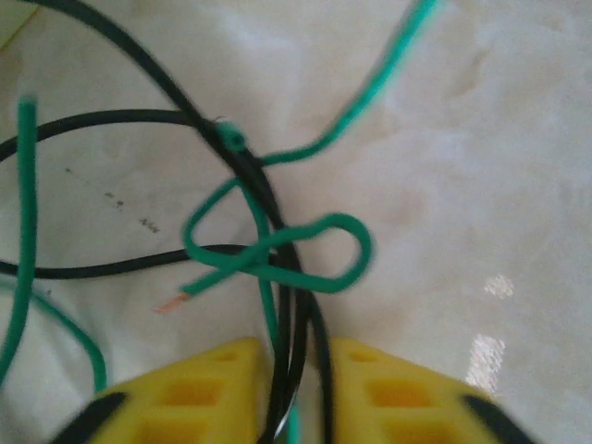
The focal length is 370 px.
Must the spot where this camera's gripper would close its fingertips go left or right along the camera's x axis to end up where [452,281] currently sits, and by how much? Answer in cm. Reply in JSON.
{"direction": "right", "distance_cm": 4.3}

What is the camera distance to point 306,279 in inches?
3.33

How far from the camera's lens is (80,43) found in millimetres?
125

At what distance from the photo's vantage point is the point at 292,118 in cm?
11.3

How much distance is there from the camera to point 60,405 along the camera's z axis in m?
0.093

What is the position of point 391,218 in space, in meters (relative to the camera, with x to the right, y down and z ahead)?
(0.029, -0.002, 0.103)

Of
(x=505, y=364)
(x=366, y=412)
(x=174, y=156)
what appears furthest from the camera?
(x=174, y=156)

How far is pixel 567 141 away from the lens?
0.351 feet

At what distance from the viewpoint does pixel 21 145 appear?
111 mm

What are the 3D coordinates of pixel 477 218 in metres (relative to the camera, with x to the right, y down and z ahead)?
(0.053, -0.002, 0.102)

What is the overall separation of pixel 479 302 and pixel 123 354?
3.76 inches

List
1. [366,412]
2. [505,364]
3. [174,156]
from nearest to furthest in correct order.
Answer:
[366,412], [505,364], [174,156]

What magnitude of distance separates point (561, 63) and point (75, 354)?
16.9 centimetres

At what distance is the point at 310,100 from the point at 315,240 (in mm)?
46

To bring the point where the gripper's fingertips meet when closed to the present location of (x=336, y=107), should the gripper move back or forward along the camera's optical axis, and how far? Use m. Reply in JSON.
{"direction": "forward", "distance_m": 0.020}

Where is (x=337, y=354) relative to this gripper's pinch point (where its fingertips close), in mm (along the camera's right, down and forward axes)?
(10, -4, -10)

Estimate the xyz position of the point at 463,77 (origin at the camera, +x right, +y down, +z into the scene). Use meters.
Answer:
(0.055, -0.047, 0.115)

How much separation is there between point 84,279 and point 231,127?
0.201 ft

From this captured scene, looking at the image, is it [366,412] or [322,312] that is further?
[322,312]

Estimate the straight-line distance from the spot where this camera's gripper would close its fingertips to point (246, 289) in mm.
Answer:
22

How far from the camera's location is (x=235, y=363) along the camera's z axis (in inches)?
3.03

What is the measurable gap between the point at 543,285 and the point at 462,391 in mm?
49

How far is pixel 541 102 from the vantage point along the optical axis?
11.1 centimetres

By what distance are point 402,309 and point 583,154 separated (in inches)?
2.81

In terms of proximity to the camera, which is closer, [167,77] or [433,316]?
[433,316]

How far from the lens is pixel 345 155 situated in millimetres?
109

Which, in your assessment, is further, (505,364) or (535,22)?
(535,22)
